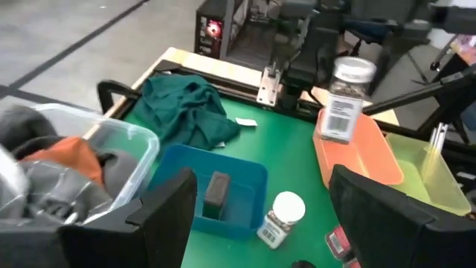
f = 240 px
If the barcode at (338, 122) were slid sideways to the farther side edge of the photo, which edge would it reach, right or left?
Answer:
left
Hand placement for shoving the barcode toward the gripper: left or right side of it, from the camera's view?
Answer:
right
